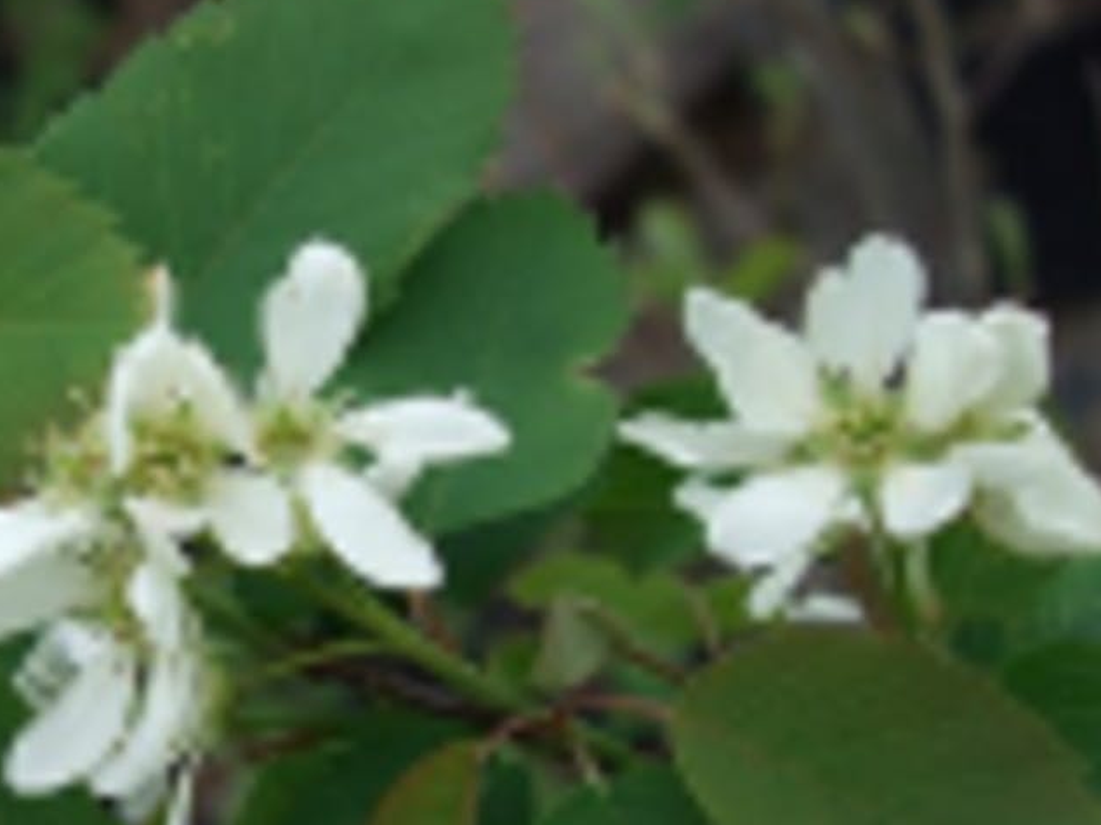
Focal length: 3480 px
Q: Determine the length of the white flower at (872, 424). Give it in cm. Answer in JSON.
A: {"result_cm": 3.5}
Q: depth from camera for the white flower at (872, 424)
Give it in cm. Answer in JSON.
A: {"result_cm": 27.8}
